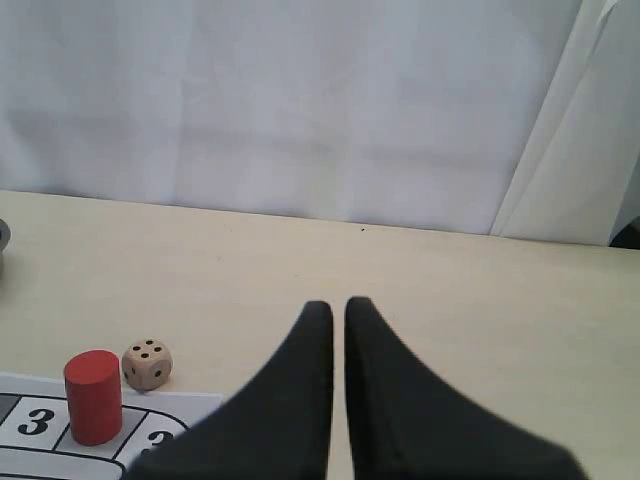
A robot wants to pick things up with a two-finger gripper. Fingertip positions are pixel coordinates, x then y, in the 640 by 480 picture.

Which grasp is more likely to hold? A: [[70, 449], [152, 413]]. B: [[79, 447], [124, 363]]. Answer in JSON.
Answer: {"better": "B", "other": "slips"}

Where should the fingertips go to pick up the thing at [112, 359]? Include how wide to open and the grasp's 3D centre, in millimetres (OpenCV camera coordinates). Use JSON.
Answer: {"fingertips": [[49, 410], [137, 391]], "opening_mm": 56, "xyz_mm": [-155, 125, 345]}

